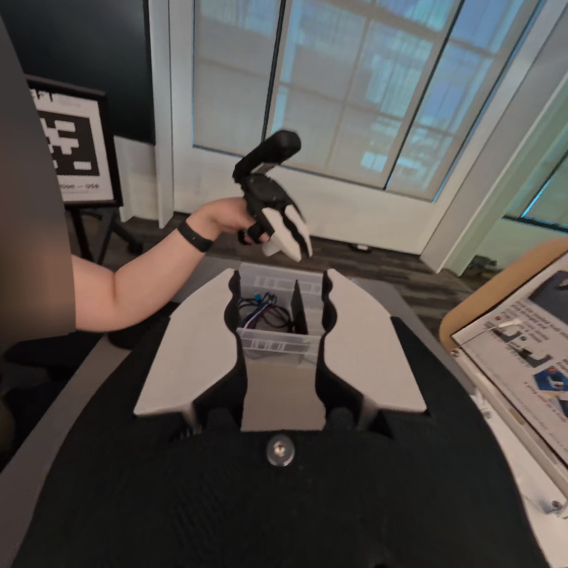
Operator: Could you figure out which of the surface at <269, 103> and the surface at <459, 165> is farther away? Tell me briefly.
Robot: The surface at <459, 165> is further.
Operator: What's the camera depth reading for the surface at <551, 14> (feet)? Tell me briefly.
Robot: Maybe 7.0 feet.
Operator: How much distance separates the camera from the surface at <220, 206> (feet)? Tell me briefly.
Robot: About 1.3 feet from the camera.
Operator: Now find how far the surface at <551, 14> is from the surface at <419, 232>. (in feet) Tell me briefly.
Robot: Just about 6.9 feet.
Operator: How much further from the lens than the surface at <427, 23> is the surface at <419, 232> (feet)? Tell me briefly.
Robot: by 3.5 feet
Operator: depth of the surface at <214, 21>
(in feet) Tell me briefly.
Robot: About 6.7 feet from the camera.
